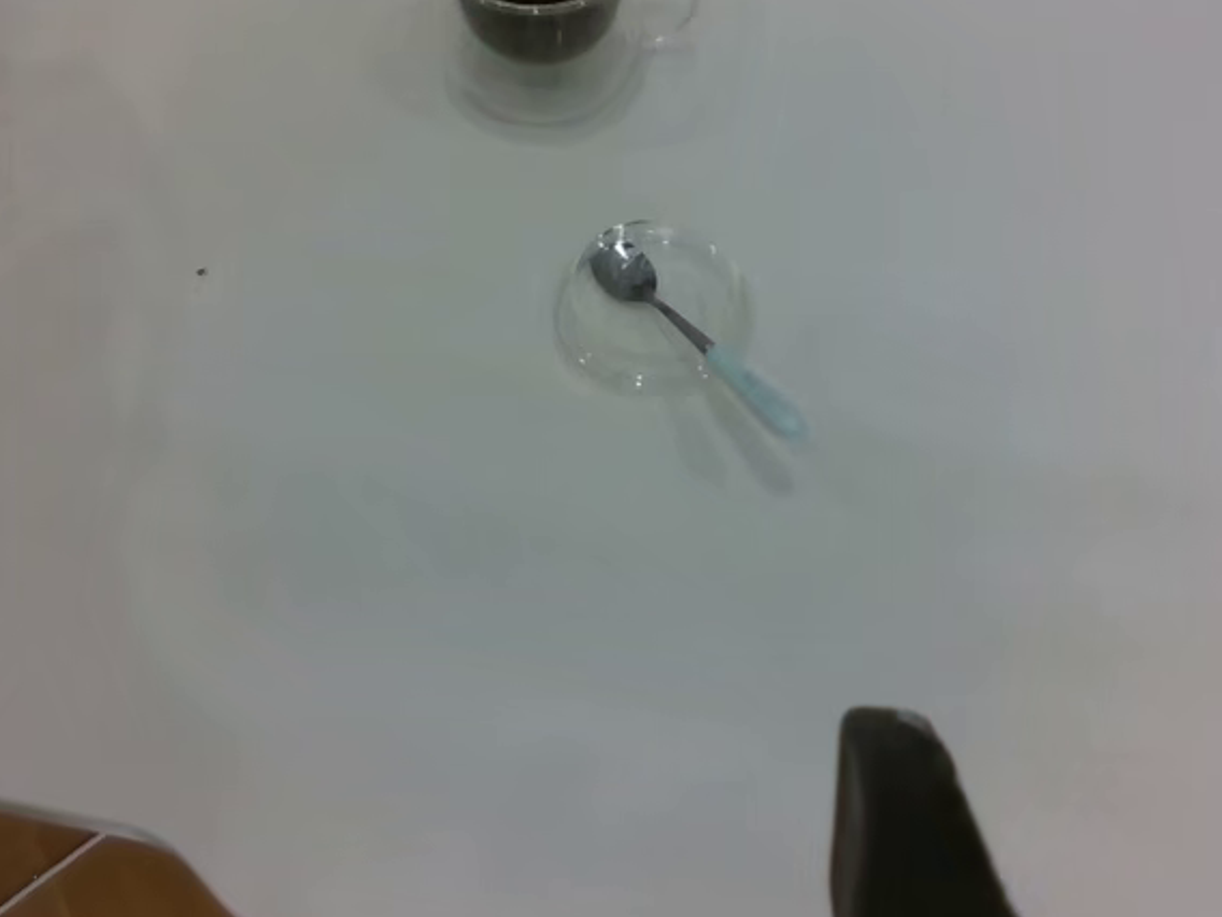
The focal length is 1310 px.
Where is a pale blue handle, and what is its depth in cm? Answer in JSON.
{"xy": [762, 397], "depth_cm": 54.9}
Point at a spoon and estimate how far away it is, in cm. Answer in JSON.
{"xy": [622, 270], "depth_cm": 57.8}
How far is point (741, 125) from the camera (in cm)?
63.0
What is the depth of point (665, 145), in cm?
62.3
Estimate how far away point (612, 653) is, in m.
0.49
